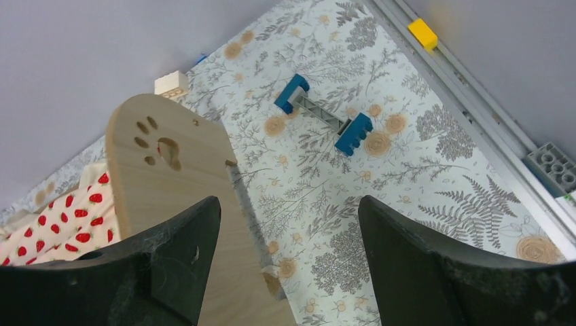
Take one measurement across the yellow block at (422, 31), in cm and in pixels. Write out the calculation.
Physical size ≈ 5.8 cm
Edges: (413, 21), (435, 47)
Size in pixels = sqrt((435 - 413)^2 + (47 - 21)^2) = 34 px
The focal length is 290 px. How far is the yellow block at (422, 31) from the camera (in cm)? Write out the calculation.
Depth = focal length * physical size / size in pixels = 290 * 5.8 / 34 = 49.5 cm
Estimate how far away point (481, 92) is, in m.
0.438
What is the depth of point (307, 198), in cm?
47.4
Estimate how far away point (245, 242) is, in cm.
41.8
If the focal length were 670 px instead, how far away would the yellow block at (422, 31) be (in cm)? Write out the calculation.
Depth = focal length * physical size / size in pixels = 670 * 5.8 / 34 = 114.3 cm
